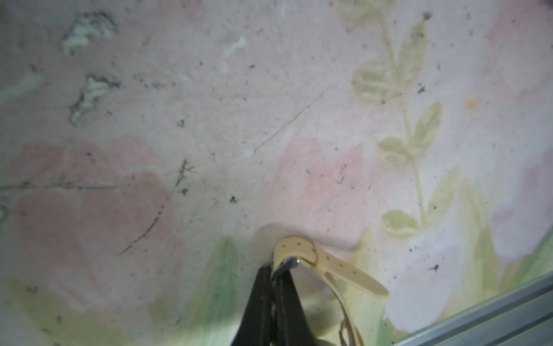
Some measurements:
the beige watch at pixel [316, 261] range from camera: 83 millimeters
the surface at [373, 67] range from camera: 85 millimeters
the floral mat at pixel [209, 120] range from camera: 77 millimeters
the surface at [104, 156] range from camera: 72 millimeters
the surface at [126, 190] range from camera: 76 millimeters
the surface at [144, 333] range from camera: 91 millimeters
